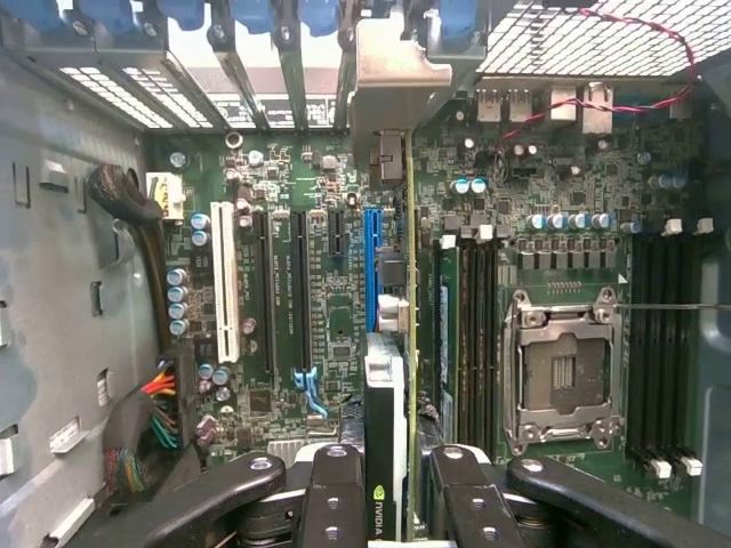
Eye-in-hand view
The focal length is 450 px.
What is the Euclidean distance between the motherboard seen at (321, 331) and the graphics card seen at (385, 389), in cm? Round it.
14 centimetres.
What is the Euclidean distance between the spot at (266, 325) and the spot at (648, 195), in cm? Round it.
24 centimetres.
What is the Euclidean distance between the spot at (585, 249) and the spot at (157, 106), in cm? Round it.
24 centimetres.
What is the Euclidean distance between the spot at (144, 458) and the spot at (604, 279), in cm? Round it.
27 centimetres.
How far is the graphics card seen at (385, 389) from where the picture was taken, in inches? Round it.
5 inches.
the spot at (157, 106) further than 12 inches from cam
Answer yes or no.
No.
